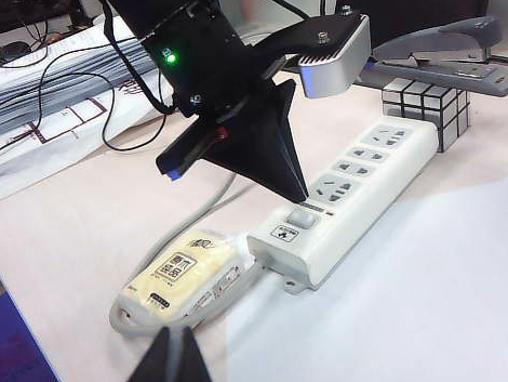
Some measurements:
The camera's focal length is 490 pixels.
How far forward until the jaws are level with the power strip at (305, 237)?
Approximately 7.7in.
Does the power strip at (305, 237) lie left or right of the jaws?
Right!
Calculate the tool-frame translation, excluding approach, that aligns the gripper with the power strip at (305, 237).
Right 2.5in, then down 6.0in.
